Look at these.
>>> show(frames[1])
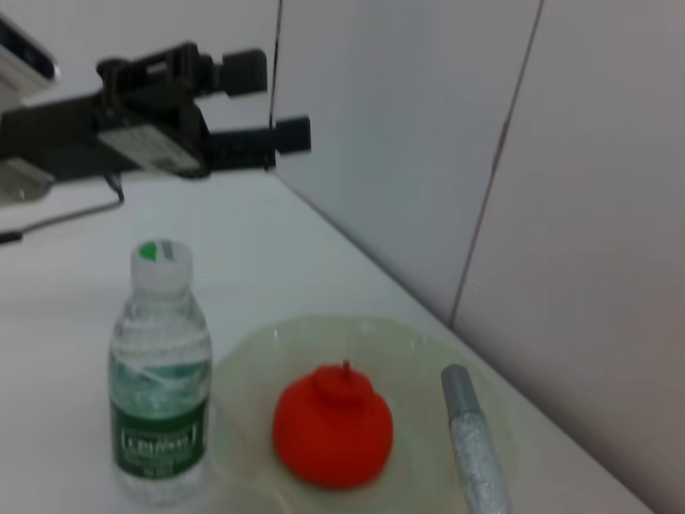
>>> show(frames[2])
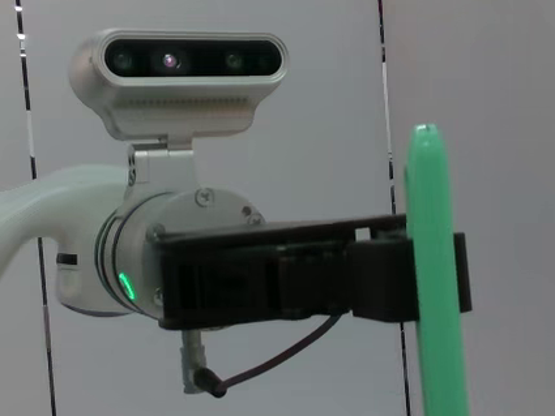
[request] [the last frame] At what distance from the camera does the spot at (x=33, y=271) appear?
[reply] It's about 31.9 inches away.
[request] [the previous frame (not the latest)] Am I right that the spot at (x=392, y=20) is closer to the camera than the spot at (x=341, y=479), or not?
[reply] No
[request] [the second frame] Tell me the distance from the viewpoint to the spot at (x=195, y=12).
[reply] It's 33.4 inches away.
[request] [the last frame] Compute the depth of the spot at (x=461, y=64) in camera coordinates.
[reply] Estimated at 31.3 inches.
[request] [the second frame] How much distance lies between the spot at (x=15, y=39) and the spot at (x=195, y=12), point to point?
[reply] approx 7.4 inches
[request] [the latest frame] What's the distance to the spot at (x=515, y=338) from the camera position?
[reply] The spot at (x=515, y=338) sits about 29.5 inches away.
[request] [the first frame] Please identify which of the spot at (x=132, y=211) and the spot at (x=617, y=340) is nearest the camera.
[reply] I'd say the spot at (x=617, y=340).
